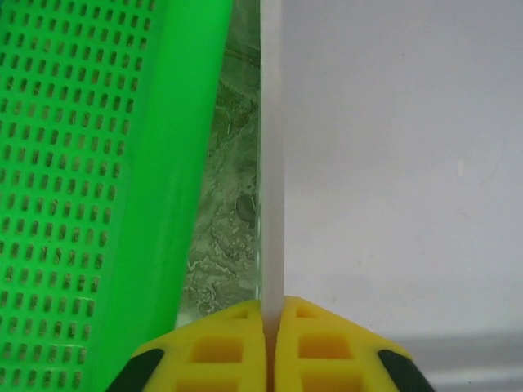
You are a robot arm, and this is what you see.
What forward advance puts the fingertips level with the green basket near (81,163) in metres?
Around 0.086 m

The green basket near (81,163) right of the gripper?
No

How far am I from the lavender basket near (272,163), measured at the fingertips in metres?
Around 0.045 m

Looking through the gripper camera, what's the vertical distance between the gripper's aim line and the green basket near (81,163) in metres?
0.017 m up

